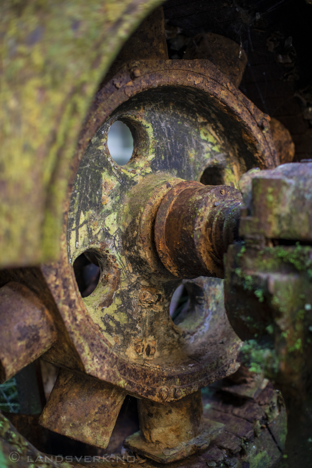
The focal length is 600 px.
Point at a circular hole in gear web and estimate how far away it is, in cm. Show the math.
Location: (120, 143)
Endpoints: (118, 120), (122, 165)
Span in the image = sqrt((122 - 118)**2 + (165 - 120)**2) = 45 px
Physical span ~ 7.5 cm
Depth = focal length * physical span / span in the image = 600 * 7.5 / 45 = 100.0 cm
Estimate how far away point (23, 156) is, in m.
0.225
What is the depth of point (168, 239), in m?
0.331
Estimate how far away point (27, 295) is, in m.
0.288
